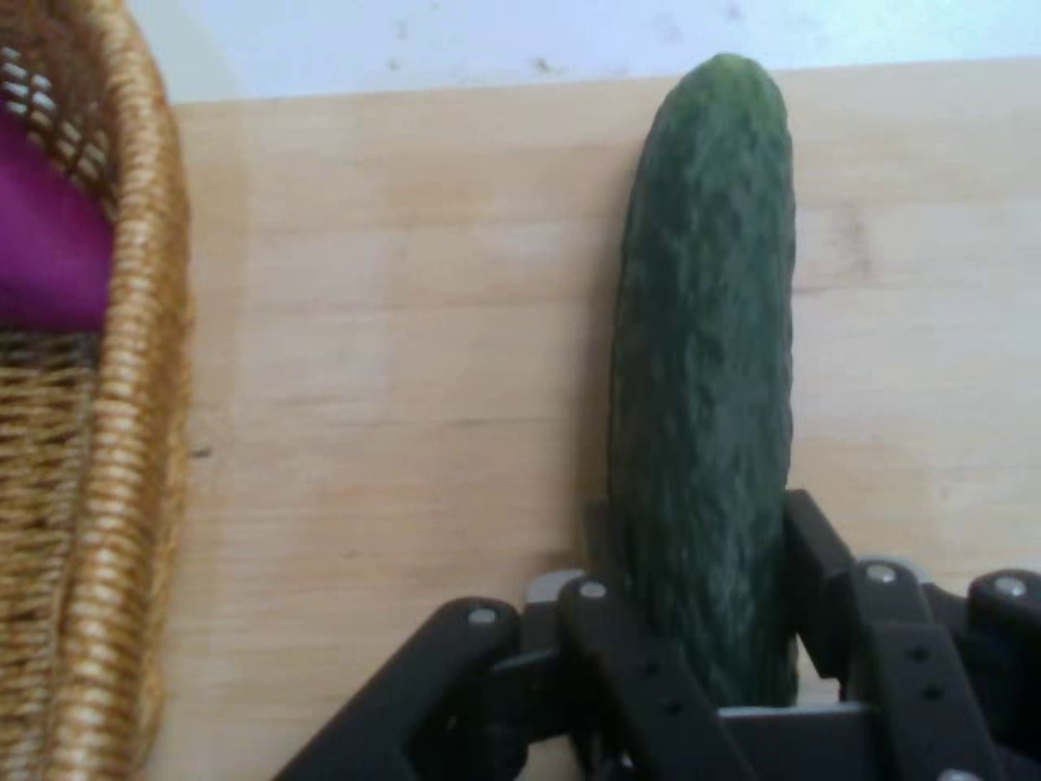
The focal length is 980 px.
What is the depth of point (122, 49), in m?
0.198
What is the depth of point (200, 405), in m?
0.241
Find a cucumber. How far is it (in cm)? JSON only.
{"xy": [700, 451], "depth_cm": 16.8}
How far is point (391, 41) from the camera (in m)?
0.306
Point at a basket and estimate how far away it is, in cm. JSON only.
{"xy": [100, 630], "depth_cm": 14.7}
